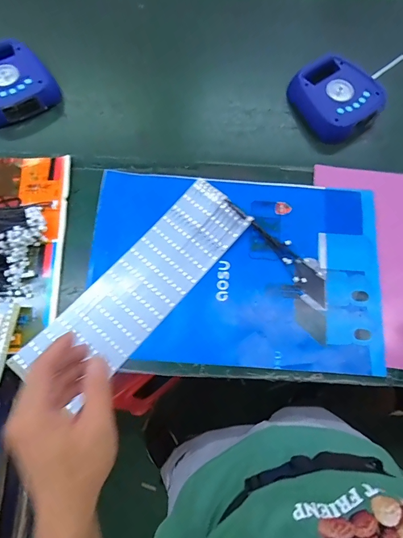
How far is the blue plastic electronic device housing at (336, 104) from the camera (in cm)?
71.9
